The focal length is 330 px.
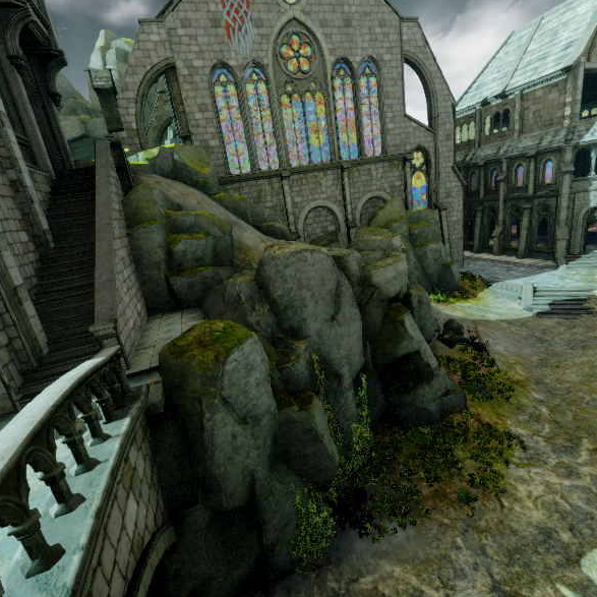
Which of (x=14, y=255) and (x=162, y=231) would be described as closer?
(x=14, y=255)

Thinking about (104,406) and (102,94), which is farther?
(102,94)

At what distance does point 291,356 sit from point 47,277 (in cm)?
796

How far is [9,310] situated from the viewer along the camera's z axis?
25.1ft

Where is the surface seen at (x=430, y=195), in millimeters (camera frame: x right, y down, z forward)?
(11571, -8976, 28914)

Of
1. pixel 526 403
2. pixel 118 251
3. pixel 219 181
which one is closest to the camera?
pixel 118 251

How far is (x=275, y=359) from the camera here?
9.90 metres

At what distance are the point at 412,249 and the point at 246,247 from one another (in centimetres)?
1373

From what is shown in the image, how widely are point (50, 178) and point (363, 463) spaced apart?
1643 cm

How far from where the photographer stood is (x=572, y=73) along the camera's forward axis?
25.3 meters

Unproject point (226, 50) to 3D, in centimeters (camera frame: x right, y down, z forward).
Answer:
(-474, -1618, 2160)

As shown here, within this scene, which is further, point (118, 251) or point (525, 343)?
point (525, 343)

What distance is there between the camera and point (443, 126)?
91.3 feet

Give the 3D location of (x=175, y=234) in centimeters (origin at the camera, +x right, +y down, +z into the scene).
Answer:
(-543, -281, 1435)

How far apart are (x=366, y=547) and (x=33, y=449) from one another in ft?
31.5

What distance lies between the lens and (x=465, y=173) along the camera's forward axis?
35.0 metres

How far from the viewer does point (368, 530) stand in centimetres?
952

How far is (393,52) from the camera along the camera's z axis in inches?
991

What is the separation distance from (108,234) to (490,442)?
15073 millimetres

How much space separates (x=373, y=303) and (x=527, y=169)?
86.6 ft

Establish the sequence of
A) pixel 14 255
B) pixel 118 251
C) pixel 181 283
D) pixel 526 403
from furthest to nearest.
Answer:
pixel 526 403
pixel 181 283
pixel 118 251
pixel 14 255

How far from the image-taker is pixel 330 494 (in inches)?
395

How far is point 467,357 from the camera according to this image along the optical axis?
54.2 feet
